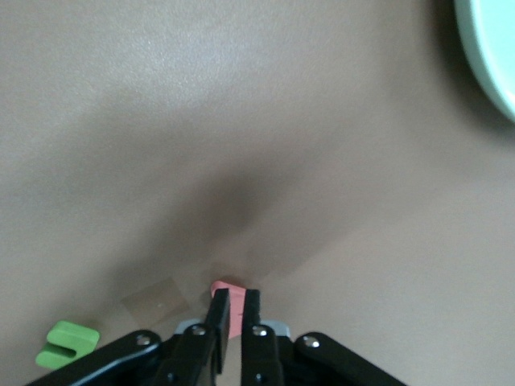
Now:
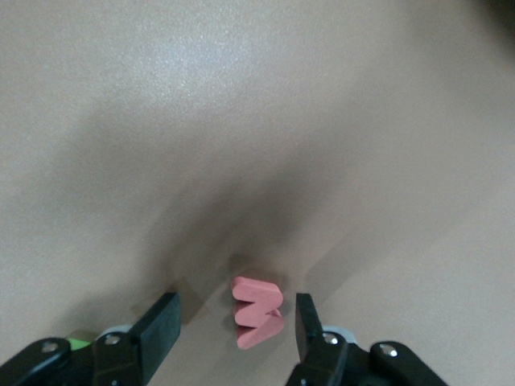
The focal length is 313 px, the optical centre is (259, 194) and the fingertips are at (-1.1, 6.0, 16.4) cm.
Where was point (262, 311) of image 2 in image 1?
[236, 312]
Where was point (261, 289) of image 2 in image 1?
[236, 293]
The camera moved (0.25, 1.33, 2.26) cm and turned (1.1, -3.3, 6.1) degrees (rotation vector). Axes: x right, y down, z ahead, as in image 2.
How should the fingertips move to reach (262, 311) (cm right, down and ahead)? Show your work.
In image 1: (236, 312)
Lens distortion: small
Without the rotation = (236, 312) rotated by (-1.1, 3.3, -6.1) degrees = (267, 320)
Parallax in y = 320 - 311 = 9 px, too small to triangulate
Depth ≈ 14.9 cm
Right of the camera = (x - centre x) * depth / focal length = (262 - 259) * 14.9 / 313 = 0.1 cm
Down from the camera = (y - centre y) * depth / focal length = (311 - 194) * 14.9 / 313 = 5.6 cm
From the fingertips = (right, down, depth) - fingertips = (0.1, 5.6, 14.9) - (-1.1, 6.0, 16.4) = (1.2, -0.4, -1.5) cm
Between the fingers? yes
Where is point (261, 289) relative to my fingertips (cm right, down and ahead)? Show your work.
In image 1: (236, 293)
Lens distortion: small, but there's too little parallax to triangulate reliably
Depth ≈ 14.6 cm
Right of the camera = (x - centre x) * depth / focal length = (261 - 259) * 14.6 / 313 = 0.1 cm
Down from the camera = (y - centre y) * depth / focal length = (289 - 194) * 14.6 / 313 = 4.4 cm
From the fingertips = (right, down, depth) - fingertips = (0.1, 4.4, 14.6) - (-1.1, 6.0, 16.4) = (1.2, -1.6, -1.8) cm
Between the fingers? maybe
